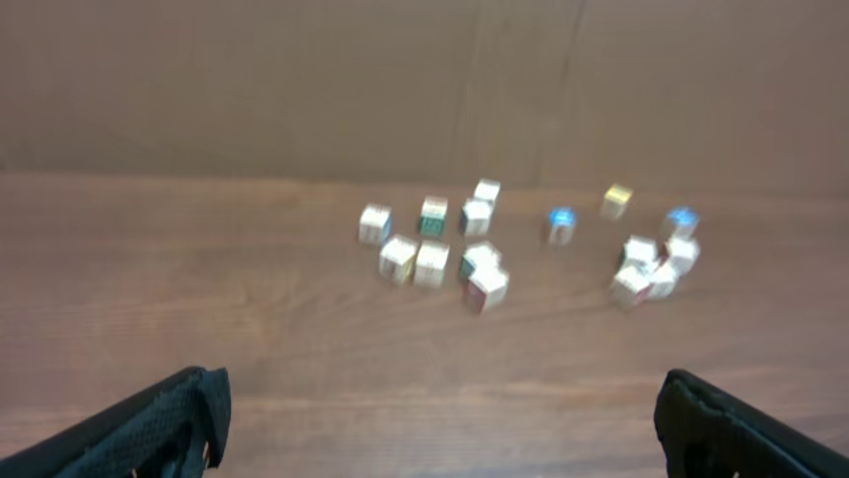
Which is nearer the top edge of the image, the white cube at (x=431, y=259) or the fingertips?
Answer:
the white cube at (x=431, y=259)
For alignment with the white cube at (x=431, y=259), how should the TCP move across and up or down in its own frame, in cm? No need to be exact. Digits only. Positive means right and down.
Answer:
(1, 15)
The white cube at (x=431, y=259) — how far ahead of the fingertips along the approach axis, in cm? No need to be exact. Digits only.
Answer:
34
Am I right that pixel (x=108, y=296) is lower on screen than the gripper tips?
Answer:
no
